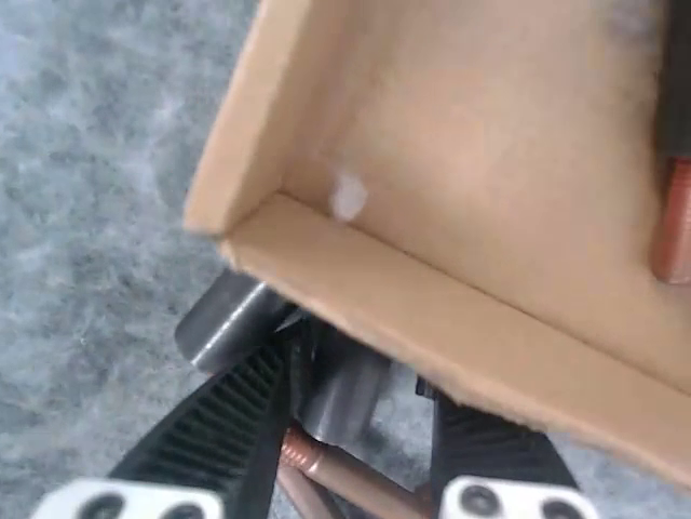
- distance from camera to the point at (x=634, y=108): 11 centimetres
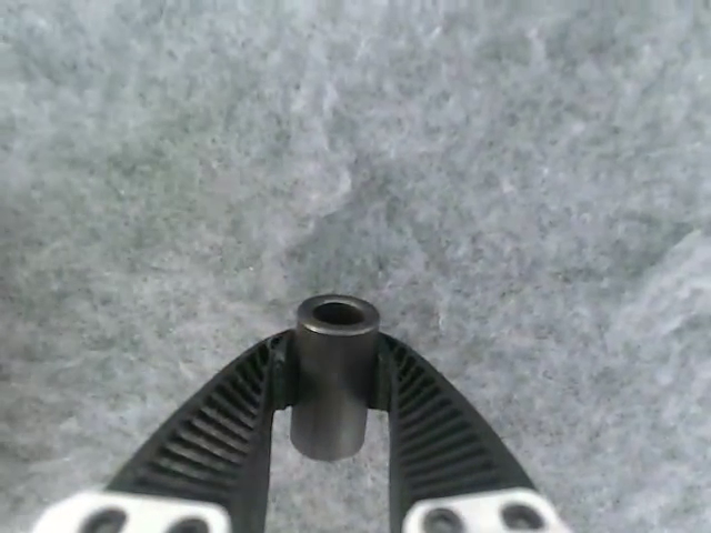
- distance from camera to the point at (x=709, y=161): 12 centimetres
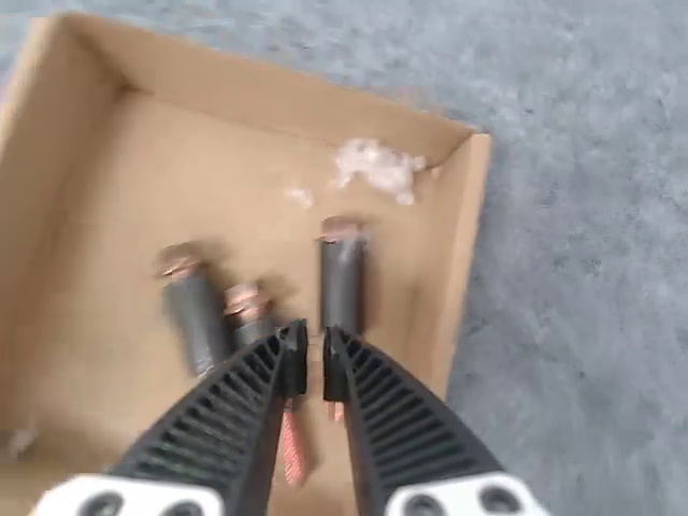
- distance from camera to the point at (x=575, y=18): 24 centimetres
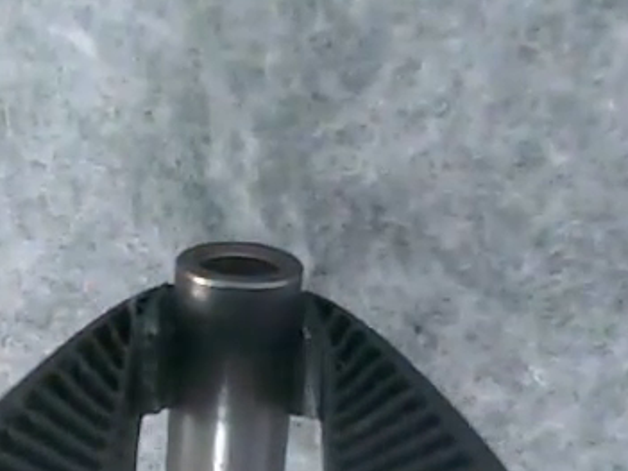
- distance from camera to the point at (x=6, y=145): 13 centimetres
